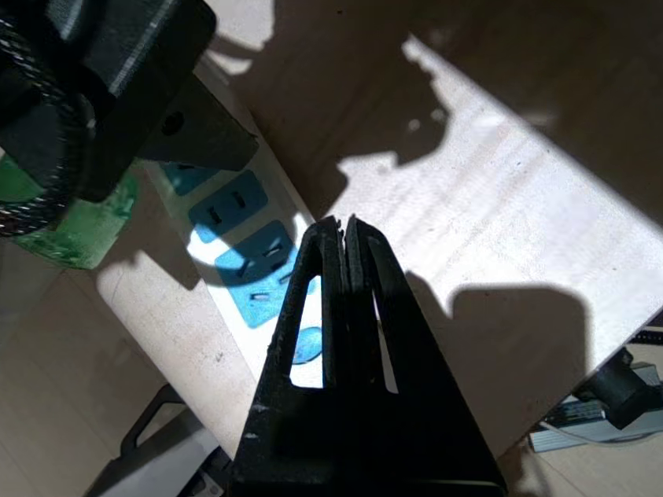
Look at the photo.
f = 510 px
how far away is the point at (421, 210) from the camera in this shot
No need to be exact.

9 in

How far is the point at (146, 328) from where the picture was taken? No need to be exact.

10 in

How far apart, point to point, are the point at (146, 328) and the point at (520, 135)? No need to be exact.

8 in

How far is the point at (132, 66) from me, looking through this camera? No need to be exact.

4 in

Report the depth value at the point at (483, 392). No need to be exact.

8 in

Distance of the point at (421, 210) relative to the point at (177, 258)? No need to be exact.

5 in

Give the depth of the point at (520, 135) relative to the camera. No need to be exact.

9 in

I need the actual distance from the point at (483, 392) to the point at (132, 66), not the on-screen one. No need to be exact.

7 in

